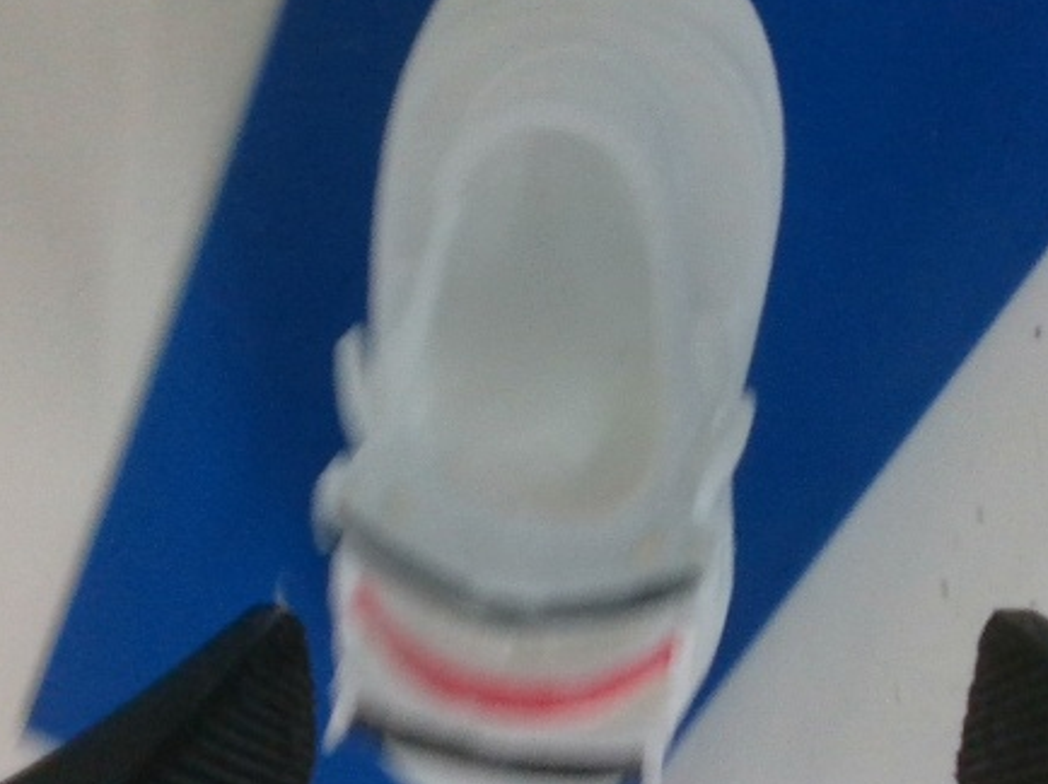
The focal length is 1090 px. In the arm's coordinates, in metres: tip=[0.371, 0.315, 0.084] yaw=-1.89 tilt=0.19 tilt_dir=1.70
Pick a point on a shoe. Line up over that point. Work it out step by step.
Shoe: pixel (522, 498)
Going straight down, the gripper lands at: (676, 486)
Offset right in the picture ≈ -0.022 m
Offset up in the picture ≈ -0.002 m
Picture right, in the arm's axes = (cos(yaw), sin(yaw)) = (cos(-1.89), sin(-1.89)) = (-0.314, -0.949)
Picture up, in the arm's axes = (-sin(yaw), cos(yaw)) = (0.949, -0.314)
Move = offset right × picture right + offset up × picture up = -0.022 × (-0.314, -0.949) + (-0.002) × (0.949, -0.314) = (0.005, 0.022) m
Target = tip + move = (0.371, 0.315) + (0.005, 0.022) = (0.376, 0.337) m
Length of the move = √(0.005² + 0.022²) = 0.023 m
Lined up before the move (within 0.02 m)? 0.023 ≥ 0.02, so no
